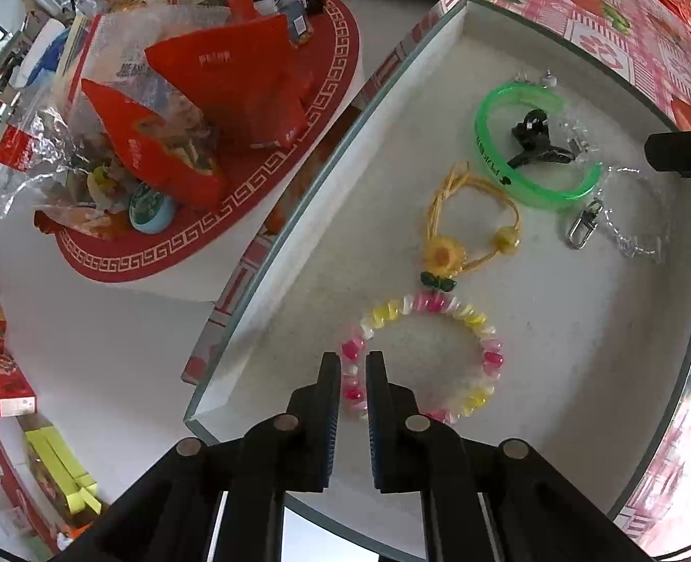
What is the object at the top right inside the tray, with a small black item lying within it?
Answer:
It is a bright green ring-shaped band that looks like a bracelet.
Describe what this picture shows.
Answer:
A black gripper reaches over a pale tray with a grey rim that holds several bracelets and trinkets, with packaged items on a round red-topped surface beside it.
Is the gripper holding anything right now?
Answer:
No, its black fingers are not gripping anything.
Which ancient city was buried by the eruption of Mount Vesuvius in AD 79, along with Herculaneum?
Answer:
Pompeii
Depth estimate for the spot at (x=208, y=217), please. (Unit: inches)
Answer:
15.7 inches
